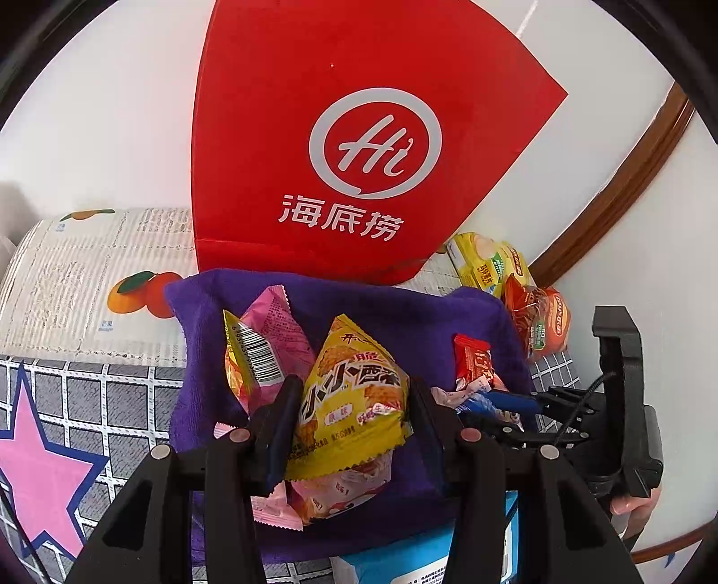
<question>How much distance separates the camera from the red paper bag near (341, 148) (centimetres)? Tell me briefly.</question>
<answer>Maybe 14.7 cm.</answer>
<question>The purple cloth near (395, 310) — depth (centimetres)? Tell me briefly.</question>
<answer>26.6 cm from the camera.</answer>
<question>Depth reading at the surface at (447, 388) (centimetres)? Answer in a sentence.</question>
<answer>The depth is 26.3 cm.</answer>
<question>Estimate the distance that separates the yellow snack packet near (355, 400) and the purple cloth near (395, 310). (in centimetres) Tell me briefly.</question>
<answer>Somewhere around 18.7 cm.</answer>
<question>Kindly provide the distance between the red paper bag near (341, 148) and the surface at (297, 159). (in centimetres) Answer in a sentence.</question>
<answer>They're about 2.8 cm apart.</answer>
